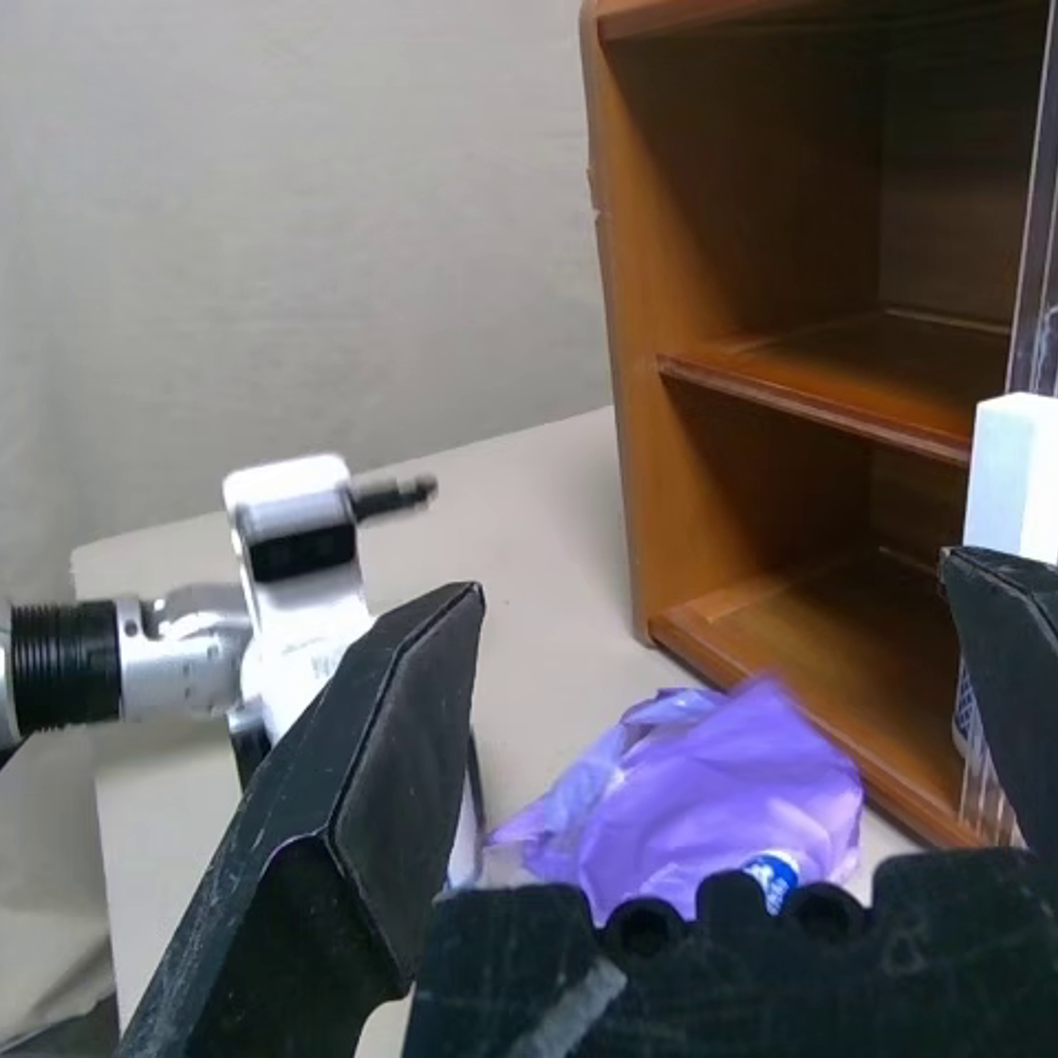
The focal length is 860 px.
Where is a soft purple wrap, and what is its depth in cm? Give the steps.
Pixel: (706, 781)
Edge pixels: (513, 843), (849, 761)
Span in the image = √((849 - 513)² + (843 - 761)²) = 346 px
Actual span ≈ 12.1 cm
Depth = focal length · actual span / span in the image = 860 · 12.1 / 346 = 30.1 cm
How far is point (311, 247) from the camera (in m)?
0.907
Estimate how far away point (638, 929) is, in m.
0.061
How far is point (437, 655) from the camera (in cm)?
9.3
